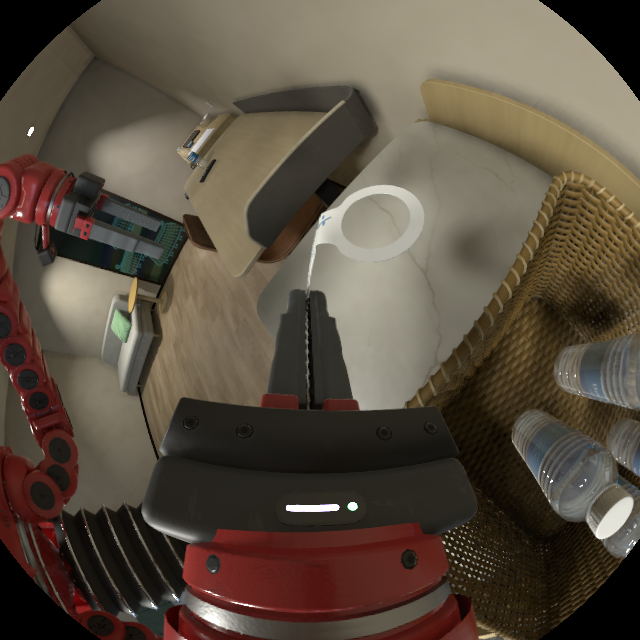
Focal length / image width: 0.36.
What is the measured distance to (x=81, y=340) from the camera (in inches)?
99.92

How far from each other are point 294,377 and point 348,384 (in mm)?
21

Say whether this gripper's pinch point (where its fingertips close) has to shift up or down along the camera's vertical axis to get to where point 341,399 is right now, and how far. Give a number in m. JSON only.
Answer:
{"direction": "down", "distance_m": 0.042}

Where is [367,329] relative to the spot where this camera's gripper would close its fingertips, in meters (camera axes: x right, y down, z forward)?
(0.086, 0.029, 0.205)

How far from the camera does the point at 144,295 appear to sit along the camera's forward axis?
2.751m

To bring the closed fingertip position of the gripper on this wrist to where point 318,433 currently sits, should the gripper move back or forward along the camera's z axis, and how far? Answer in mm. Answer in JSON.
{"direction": "back", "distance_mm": 112}

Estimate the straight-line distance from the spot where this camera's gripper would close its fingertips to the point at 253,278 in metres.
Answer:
1.873

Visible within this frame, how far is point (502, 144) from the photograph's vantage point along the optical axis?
0.259 m

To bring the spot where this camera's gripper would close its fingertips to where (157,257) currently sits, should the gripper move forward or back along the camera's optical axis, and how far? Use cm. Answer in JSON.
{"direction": "forward", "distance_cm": 6.1}

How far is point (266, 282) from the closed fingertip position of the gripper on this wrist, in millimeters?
1733

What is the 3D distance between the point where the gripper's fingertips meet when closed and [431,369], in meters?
0.238

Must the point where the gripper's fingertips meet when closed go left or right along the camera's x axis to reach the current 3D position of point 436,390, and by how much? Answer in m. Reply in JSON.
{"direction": "right", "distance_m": 0.082}

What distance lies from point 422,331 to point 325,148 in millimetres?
526

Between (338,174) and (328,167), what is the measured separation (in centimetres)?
98.3

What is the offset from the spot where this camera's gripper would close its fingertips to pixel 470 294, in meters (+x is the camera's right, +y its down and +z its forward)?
(0.231, -0.024, 0.126)

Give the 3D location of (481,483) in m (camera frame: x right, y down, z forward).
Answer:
(0.236, 0.239, 0.224)

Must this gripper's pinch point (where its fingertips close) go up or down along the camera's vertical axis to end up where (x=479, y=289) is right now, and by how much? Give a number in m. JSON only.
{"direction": "up", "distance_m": 0.031}

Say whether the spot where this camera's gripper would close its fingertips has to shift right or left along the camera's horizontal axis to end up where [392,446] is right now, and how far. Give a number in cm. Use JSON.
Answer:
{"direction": "right", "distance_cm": 2.9}

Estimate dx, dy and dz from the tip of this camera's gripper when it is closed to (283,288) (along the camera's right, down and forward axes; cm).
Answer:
(-6.7, -5.2, 31.7)

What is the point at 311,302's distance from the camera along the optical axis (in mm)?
146
